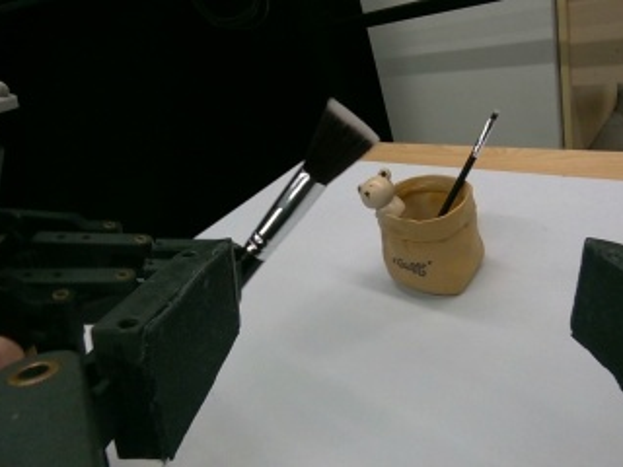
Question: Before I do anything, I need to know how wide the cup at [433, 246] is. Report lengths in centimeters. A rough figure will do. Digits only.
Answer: 7

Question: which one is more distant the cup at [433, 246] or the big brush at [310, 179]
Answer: cup

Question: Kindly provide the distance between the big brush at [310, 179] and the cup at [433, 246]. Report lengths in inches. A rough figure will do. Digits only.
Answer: 6

